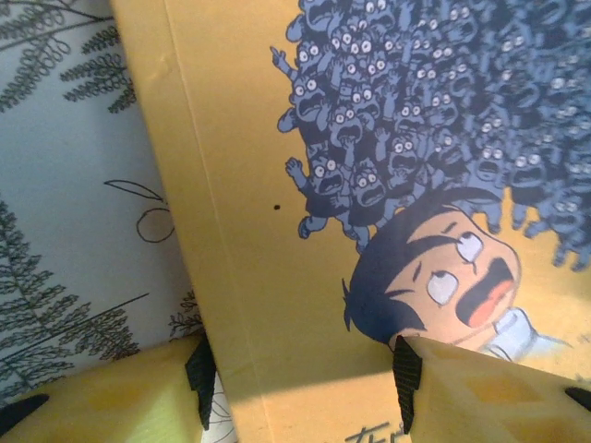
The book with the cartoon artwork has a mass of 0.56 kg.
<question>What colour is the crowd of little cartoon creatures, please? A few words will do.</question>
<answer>Dark greyish blue</answer>
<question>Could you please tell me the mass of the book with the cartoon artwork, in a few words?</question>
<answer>0.56 kg</answer>
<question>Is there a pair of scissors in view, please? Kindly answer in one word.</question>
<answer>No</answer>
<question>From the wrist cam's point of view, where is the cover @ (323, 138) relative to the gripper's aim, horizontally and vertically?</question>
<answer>0.4 cm right and 5.3 cm up.</answer>
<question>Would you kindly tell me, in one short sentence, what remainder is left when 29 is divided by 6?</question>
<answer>The remainder is 5.</answer>
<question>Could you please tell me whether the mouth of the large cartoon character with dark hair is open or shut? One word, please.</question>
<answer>Open</answer>
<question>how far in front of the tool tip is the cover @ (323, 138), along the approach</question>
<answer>The cover @ (323, 138) is 1.2 cm ahead.</answer>
